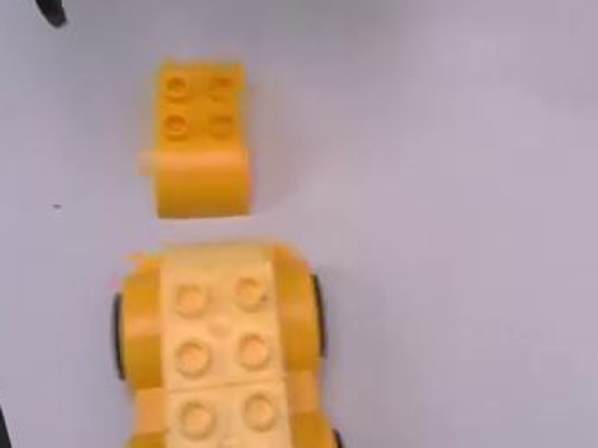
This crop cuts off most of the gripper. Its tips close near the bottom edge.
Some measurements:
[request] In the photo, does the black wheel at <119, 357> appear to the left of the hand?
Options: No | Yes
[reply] Yes
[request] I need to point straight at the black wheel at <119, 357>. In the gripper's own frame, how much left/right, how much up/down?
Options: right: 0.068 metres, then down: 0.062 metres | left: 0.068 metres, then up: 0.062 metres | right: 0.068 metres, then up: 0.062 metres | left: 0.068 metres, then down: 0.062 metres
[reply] left: 0.068 metres, then down: 0.062 metres
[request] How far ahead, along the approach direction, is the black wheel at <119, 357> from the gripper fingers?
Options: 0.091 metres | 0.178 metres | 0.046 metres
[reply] 0.091 metres
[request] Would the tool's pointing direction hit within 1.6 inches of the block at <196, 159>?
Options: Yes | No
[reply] No
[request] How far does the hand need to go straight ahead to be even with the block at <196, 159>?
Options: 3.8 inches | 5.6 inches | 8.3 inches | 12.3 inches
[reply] 5.6 inches
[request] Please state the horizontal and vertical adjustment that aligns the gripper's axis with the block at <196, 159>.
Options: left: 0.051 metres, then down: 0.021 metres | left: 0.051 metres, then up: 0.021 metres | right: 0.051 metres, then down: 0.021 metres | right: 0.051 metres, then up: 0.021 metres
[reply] left: 0.051 metres, then down: 0.021 metres
